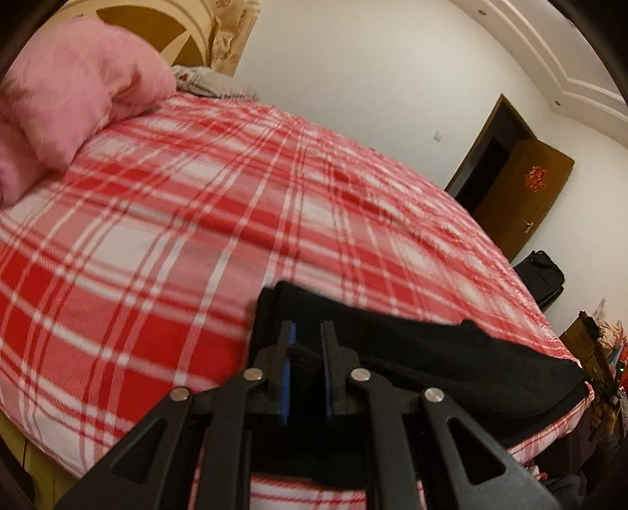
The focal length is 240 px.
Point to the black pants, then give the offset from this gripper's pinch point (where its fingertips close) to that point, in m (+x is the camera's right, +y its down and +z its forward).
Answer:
(451, 353), offset (0.142, 0.048, 0.062)

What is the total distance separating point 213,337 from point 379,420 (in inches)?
4.58

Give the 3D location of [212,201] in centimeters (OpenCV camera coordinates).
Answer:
(-9.6, -6.9, 22.8)

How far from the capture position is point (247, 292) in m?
0.172

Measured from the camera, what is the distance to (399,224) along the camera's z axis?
16.41 inches

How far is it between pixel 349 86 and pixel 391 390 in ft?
7.866

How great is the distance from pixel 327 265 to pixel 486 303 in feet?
1.229

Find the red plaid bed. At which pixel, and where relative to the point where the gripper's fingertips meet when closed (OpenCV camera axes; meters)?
[275,220], offset (-0.033, -0.086, 0.121)

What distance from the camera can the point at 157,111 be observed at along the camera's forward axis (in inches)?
16.16

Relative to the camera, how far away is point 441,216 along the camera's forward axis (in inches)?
27.71

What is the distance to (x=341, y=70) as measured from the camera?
161.1 centimetres

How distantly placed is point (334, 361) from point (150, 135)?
16.67 inches

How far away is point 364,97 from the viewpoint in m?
1.784

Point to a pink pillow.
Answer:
(75, 90)

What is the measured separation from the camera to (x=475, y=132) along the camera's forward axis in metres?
1.873

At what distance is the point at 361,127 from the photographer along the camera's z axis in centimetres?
198.2

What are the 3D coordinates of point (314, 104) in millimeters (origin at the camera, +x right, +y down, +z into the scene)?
(77, -1502, 1834)

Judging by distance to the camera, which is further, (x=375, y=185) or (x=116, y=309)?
(x=375, y=185)

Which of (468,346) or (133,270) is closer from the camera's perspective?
(133,270)

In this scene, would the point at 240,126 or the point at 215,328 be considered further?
the point at 240,126
